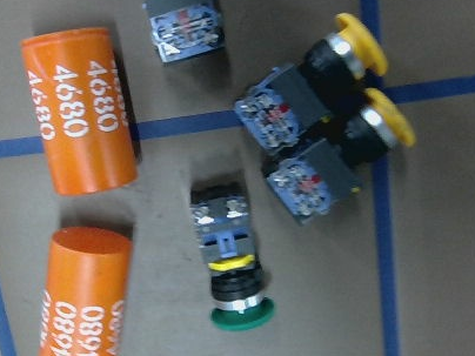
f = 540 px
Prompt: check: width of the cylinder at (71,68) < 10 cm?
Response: Yes

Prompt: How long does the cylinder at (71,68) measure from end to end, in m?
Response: 0.079

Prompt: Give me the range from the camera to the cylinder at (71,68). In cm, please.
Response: 26.0

